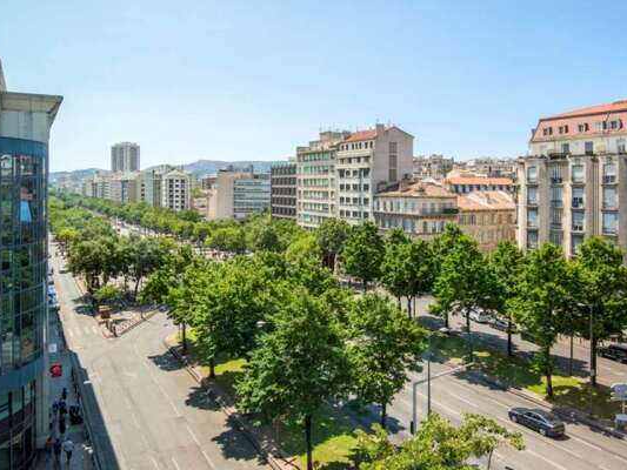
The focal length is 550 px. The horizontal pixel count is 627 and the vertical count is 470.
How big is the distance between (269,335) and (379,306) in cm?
908

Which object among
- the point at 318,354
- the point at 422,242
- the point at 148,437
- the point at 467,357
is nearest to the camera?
the point at 318,354

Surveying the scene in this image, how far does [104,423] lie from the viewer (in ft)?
151

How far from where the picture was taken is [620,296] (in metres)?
48.8

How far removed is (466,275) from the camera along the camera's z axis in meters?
57.4

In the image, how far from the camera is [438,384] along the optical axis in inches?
2098

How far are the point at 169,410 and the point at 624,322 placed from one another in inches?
1599

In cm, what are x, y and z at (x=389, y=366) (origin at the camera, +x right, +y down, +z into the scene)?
(546, 935, 3899)

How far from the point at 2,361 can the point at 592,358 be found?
48.0 meters

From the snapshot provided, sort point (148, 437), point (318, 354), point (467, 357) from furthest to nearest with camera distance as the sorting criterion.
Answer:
point (467, 357) → point (148, 437) → point (318, 354)

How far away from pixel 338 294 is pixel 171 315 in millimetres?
19591

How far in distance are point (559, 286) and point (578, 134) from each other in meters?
39.2

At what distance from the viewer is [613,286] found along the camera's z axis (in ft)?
159

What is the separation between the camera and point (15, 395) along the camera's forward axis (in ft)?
121

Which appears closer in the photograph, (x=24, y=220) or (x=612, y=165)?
(x=24, y=220)

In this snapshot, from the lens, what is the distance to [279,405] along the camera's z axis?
3560cm

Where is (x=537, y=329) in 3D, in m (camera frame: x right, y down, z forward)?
(19.66, 8.33, 47.77)

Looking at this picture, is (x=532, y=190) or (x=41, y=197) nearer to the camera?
(x=41, y=197)

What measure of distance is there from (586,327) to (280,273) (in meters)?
33.3

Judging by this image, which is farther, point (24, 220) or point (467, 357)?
point (467, 357)

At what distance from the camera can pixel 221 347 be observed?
45753mm

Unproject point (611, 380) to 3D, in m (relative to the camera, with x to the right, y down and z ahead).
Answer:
(29.74, 14.52, 54.06)

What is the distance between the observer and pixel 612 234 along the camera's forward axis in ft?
221
